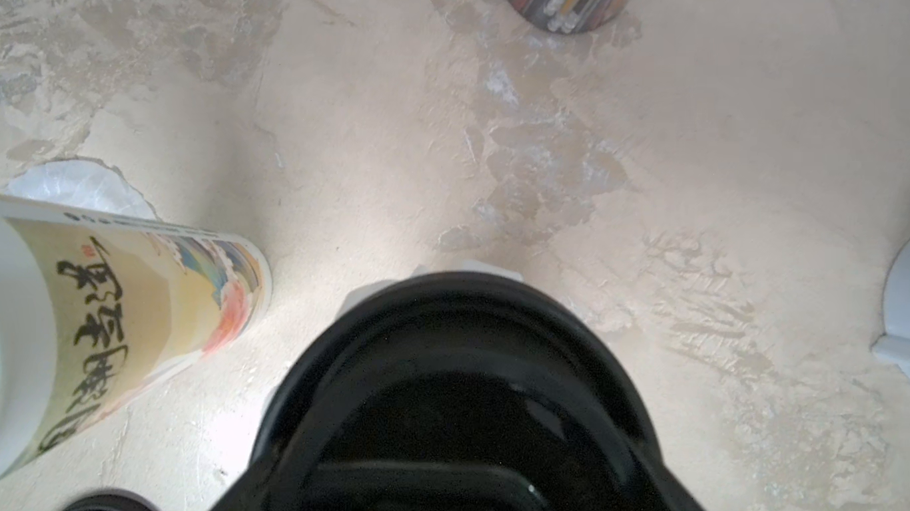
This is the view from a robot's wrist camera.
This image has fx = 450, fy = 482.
Up/down to aim the jaws at the paper cup (camera frame) = Up.
lateral correction for the paper cup = Left.
depth reading for the paper cup = 10.5 cm.
